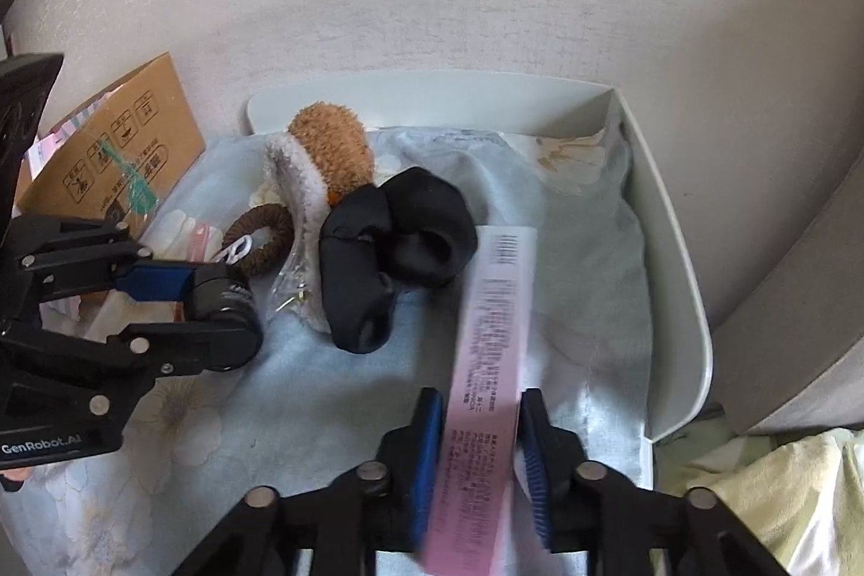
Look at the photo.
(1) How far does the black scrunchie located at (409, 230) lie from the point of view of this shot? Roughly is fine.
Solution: 13 centimetres
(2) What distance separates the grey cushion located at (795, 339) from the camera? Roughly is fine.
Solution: 25 centimetres
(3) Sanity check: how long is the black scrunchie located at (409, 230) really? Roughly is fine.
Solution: 6 centimetres
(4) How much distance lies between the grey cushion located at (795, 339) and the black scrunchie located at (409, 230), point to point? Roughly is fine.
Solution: 34 centimetres
